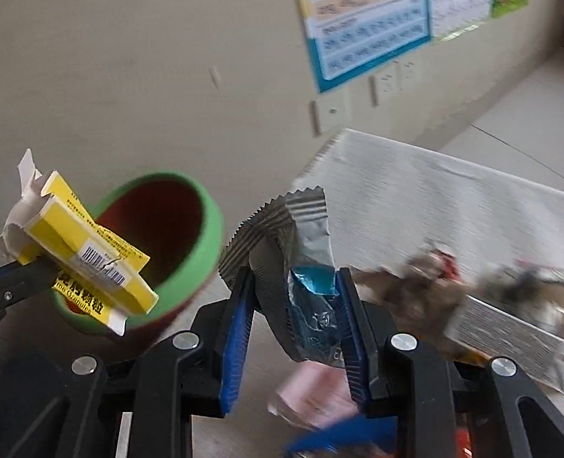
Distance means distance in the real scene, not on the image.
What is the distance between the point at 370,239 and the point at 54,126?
1.557ft

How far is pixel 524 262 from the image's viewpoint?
0.27 m

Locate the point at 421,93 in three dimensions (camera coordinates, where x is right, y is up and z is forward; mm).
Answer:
(389, 370, 824)

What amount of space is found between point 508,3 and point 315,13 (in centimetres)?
91.4

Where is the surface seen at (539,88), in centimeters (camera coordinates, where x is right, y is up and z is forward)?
(117.4, 61.0, 109.6)

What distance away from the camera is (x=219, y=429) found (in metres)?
0.25

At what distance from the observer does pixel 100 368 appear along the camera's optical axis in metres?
0.07

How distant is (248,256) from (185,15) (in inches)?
18.23

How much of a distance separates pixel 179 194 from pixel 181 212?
0.04 m

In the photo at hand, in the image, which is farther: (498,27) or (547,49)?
(547,49)

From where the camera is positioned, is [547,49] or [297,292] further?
[547,49]

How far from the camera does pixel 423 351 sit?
0.07 m

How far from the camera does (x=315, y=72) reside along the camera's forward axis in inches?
24.08

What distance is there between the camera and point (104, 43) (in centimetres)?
38.2

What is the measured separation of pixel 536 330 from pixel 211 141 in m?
0.56

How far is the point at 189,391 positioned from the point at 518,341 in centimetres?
22.6

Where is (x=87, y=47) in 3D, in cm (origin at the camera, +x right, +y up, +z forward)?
(-28.4, 25.2, 37.2)

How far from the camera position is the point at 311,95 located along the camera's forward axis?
0.64 metres

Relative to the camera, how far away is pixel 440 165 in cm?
37.5

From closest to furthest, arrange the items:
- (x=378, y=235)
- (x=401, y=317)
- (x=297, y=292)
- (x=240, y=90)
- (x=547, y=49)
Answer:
(x=297, y=292), (x=401, y=317), (x=378, y=235), (x=240, y=90), (x=547, y=49)

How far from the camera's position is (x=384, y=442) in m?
0.18

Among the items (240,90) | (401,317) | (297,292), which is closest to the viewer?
(297,292)

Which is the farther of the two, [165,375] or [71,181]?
[71,181]
